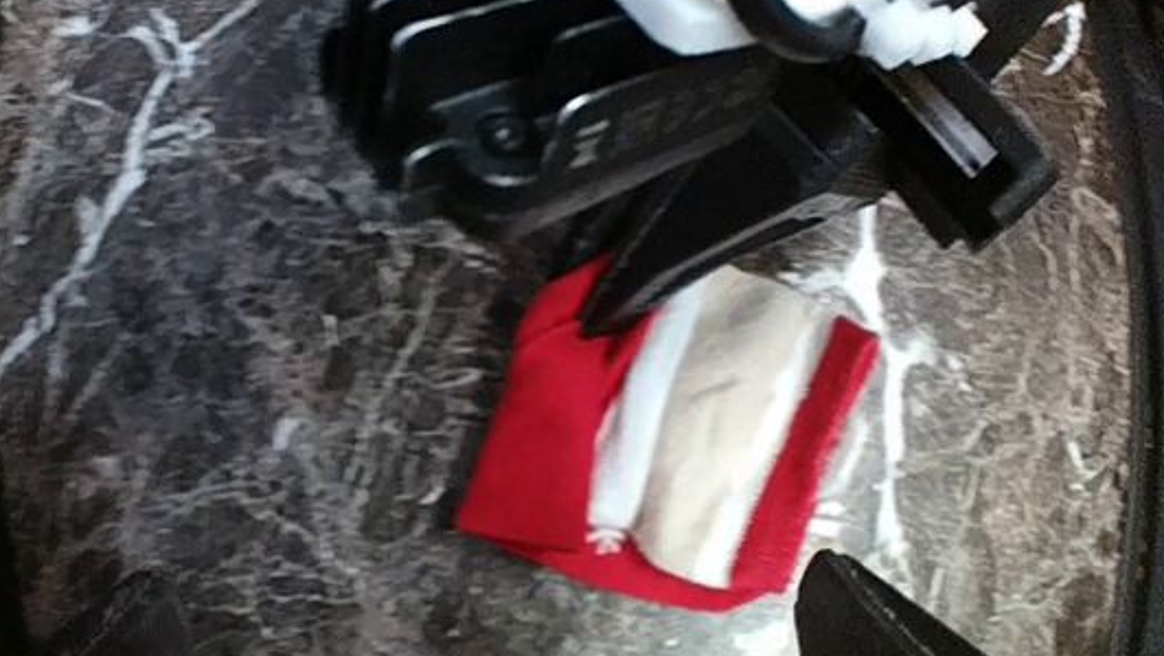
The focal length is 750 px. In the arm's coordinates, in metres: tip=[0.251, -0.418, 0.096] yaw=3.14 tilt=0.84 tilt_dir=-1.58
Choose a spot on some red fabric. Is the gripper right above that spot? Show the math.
Red fabric: pixel (531, 488)
Spot straight below the gripper: (490, 583)
Offset right in the image: about 0.009 m
Offset up in the image: about 0.023 m
Image right, in the arm's axes = (cos(yaw), sin(yaw)) = (cos(3.14), sin(3.14)) = (-1.000, 0.002)
Image up, in the arm's axes = (-sin(yaw), cos(yaw)) = (-0.002, -1.000)
Move = offset right * image right + offset up * image up = 0.009 * (-1.000, 0.002) + 0.023 * (-0.002, -1.000) = (-0.009, -0.023) m
New position = tip + move = (0.251, -0.418) + (-0.009, -0.023) = (0.242, -0.441) m
Length of the move = sqrt((-0.009)^2 + (-0.023)^2) = 0.025 m
Lined up (within 0.02 m)? 0.025 >= 0.02, so no
